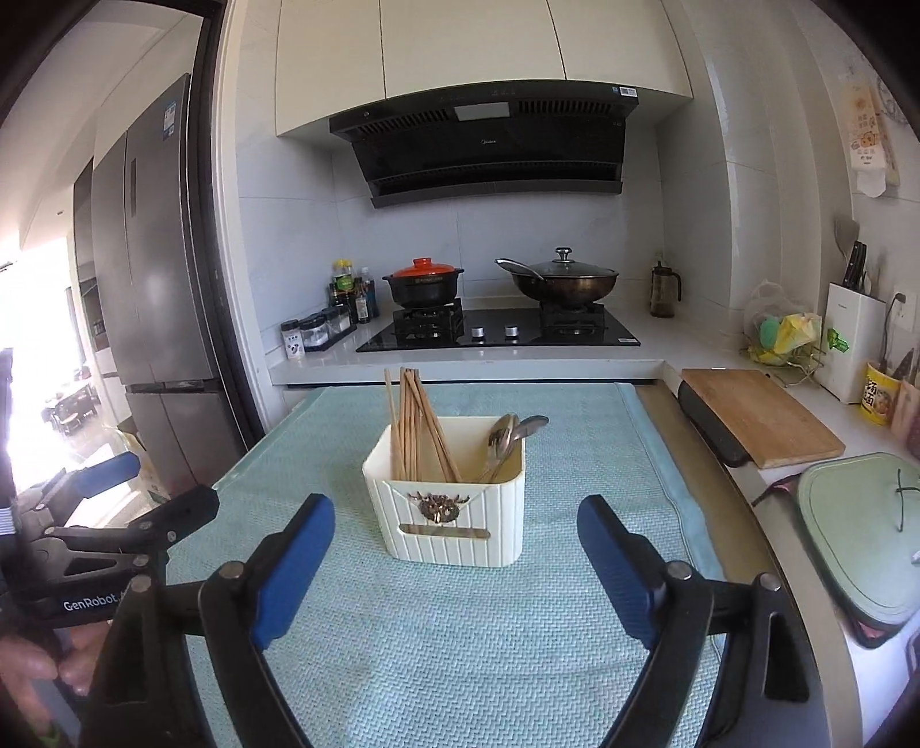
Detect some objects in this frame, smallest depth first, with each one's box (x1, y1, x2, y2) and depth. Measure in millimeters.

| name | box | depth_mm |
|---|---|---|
| white plastic basket | [362, 416, 525, 567] | 331 |
| metal spoon | [489, 415, 549, 482] | 376 |
| metal spoon | [475, 413, 519, 483] | 395 |
| black range hood | [329, 81, 638, 207] | 853 |
| black pot | [384, 258, 463, 309] | 970 |
| black gas stove | [356, 299, 640, 352] | 1010 |

